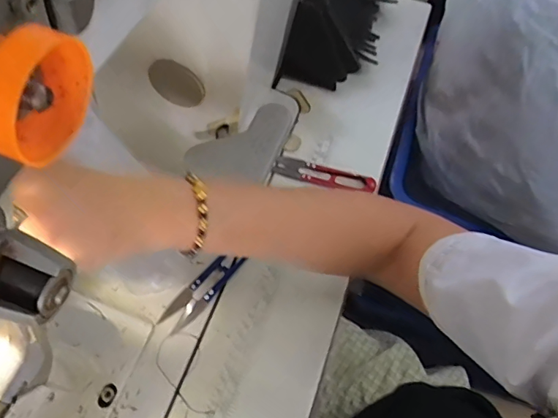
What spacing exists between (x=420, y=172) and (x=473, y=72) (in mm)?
167

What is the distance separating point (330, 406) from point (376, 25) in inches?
18.84

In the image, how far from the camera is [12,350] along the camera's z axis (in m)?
0.228

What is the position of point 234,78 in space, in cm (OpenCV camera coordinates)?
(-3.5, -10.2, 36.9)

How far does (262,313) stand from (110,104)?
245 millimetres

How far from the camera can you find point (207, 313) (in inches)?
16.78

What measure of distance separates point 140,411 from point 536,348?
295 mm

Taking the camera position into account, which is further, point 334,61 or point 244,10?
point 334,61

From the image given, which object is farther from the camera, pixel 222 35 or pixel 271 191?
pixel 271 191

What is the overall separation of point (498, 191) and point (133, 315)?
41.9 cm

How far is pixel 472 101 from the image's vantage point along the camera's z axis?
554 mm

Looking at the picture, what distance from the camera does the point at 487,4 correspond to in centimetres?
54.3

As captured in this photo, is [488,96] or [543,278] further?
[488,96]

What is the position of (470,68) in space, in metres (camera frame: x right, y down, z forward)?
(0.224, -0.164, 0.550)

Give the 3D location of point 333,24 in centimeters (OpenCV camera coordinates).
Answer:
(5.9, -20.0, 51.0)

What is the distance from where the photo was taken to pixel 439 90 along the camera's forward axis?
60.6 cm

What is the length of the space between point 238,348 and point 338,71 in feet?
1.057

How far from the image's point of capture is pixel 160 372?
15.64 inches

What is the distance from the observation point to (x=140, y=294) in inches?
16.75

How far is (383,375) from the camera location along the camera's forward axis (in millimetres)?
569

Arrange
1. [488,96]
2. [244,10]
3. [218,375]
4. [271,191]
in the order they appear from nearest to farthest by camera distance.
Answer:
[244,10] < [271,191] < [218,375] < [488,96]

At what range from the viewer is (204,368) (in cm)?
40.3

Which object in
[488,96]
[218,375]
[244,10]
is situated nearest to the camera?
[244,10]
